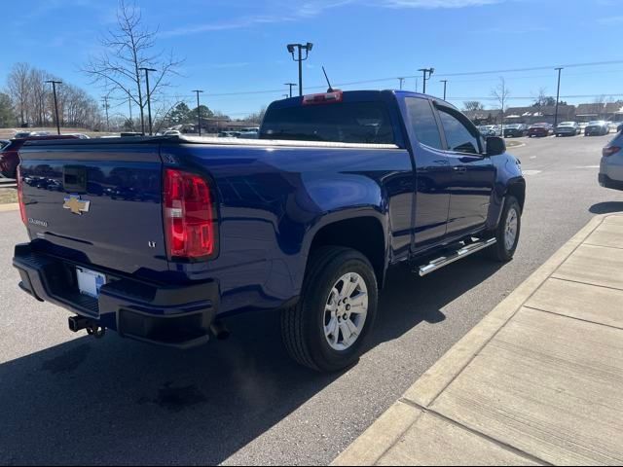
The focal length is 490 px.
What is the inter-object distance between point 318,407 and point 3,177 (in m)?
19.7

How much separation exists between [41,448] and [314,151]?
2.25 m

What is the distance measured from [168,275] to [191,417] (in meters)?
0.95

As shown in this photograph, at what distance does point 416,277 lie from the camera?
18.4 feet

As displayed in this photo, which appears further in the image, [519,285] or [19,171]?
[519,285]

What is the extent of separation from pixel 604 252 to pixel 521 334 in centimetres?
343

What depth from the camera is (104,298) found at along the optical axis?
2.61 meters

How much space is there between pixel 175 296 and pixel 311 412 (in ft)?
3.75

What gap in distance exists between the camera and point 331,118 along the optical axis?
4535mm

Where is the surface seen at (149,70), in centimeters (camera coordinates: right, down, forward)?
(-406, -409, 1225)

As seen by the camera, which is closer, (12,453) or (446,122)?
(12,453)

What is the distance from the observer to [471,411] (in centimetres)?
281

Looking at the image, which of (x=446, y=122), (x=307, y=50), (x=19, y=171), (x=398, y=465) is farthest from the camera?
(x=307, y=50)

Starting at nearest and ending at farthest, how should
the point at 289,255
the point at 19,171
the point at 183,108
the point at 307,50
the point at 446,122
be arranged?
1. the point at 289,255
2. the point at 19,171
3. the point at 446,122
4. the point at 183,108
5. the point at 307,50

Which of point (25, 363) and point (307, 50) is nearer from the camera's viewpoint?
point (25, 363)

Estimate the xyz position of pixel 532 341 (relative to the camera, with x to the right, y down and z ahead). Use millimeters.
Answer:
(1698, 825, 3746)

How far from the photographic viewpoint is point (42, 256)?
333 cm

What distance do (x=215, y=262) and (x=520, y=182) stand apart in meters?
4.99

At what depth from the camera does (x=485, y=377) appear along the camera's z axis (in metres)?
3.20

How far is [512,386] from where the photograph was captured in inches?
122

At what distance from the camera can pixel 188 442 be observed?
104 inches

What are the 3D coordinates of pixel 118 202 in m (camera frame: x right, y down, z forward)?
(-1.05, -0.17, 2.64)

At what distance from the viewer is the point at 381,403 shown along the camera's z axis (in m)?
3.00
